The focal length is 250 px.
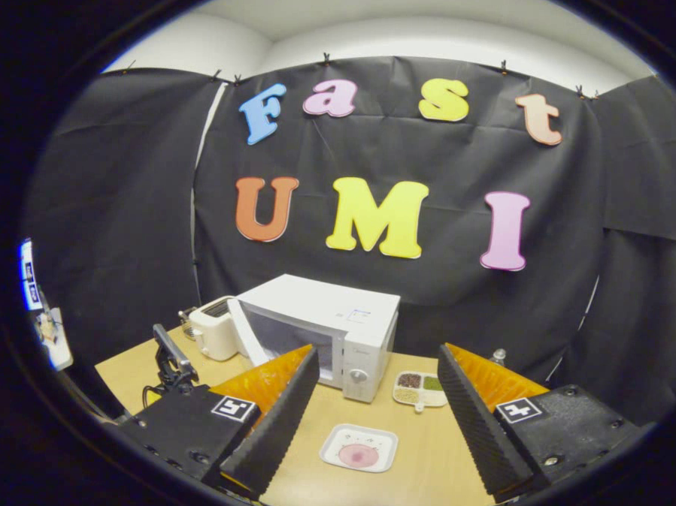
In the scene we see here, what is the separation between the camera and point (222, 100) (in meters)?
0.986

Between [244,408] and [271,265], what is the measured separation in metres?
0.989

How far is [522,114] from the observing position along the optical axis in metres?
0.568

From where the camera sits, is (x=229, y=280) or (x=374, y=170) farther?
(x=229, y=280)

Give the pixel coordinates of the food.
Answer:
(357, 454)

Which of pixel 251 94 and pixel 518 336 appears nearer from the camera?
pixel 518 336

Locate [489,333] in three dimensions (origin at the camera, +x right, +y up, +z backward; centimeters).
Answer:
(56.4, -35.3, -73.3)

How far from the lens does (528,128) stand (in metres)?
0.569

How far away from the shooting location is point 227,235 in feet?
3.571

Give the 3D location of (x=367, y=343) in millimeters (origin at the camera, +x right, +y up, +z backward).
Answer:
(56, -212, -461)

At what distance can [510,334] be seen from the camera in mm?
696

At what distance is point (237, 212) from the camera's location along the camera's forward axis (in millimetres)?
1053

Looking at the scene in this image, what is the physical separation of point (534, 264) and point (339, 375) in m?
0.766

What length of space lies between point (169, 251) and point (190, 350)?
59.0 cm

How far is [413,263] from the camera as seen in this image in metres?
0.828

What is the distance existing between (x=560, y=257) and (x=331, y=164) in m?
0.972

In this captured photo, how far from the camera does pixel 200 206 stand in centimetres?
113.9
